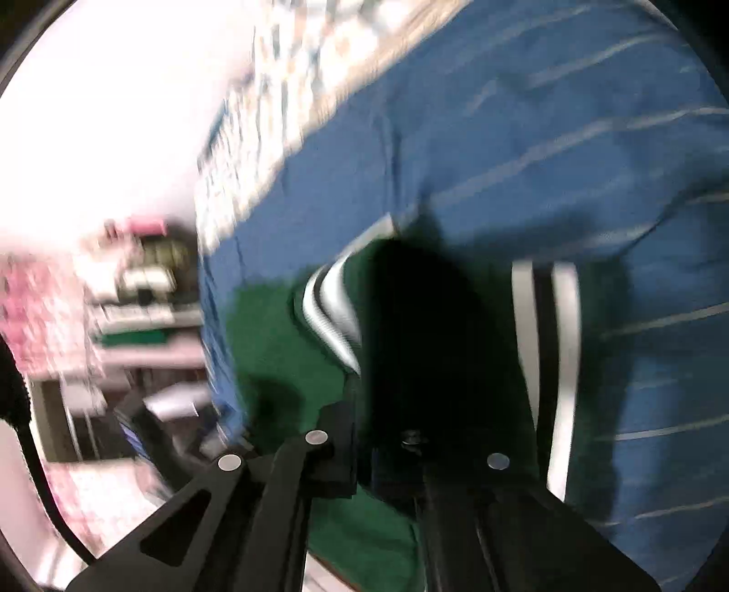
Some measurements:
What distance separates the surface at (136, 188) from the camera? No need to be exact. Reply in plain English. Looking through the camera, the surface at (136, 188) is about 0.95 m away.
